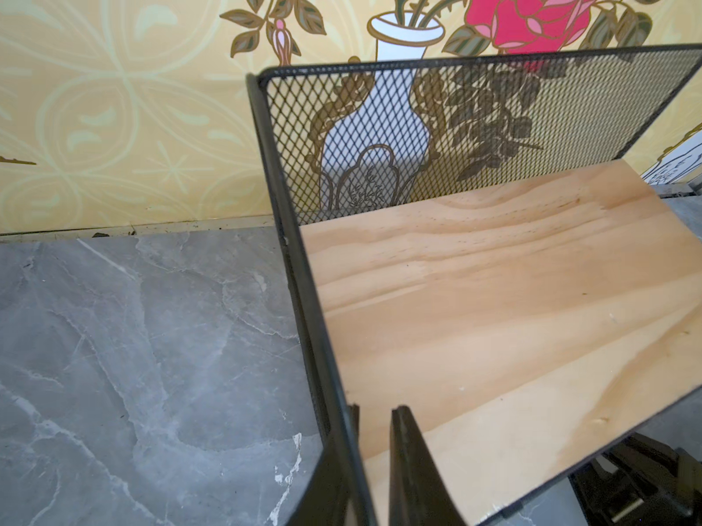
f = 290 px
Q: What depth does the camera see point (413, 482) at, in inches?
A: About 2.5 in.
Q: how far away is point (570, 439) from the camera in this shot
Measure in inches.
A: About 5.5 in.
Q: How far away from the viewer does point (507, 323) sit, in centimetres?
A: About 16.6 cm.
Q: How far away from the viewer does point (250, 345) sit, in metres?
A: About 0.303 m.
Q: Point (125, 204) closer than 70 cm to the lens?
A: Yes.
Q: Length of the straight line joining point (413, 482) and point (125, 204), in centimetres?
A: About 39.1 cm.
